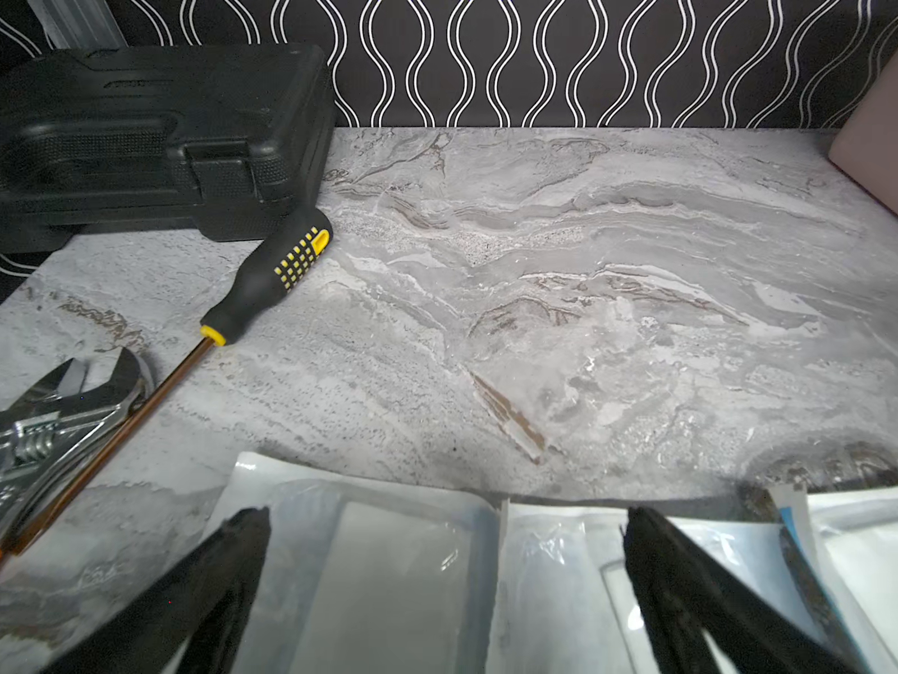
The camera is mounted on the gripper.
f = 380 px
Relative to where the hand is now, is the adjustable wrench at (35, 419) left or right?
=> left
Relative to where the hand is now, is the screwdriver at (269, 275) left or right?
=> left
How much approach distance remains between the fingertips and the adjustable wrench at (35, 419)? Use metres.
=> 0.06 metres
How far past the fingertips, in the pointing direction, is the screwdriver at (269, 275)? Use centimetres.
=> 13 centimetres
